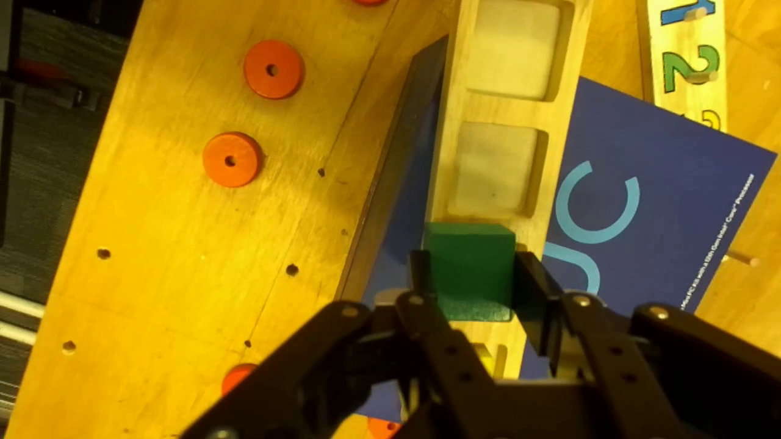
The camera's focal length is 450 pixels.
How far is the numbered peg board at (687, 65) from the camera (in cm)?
33.0
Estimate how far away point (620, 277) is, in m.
0.227
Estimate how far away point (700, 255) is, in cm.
22.8
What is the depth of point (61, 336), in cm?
33.2
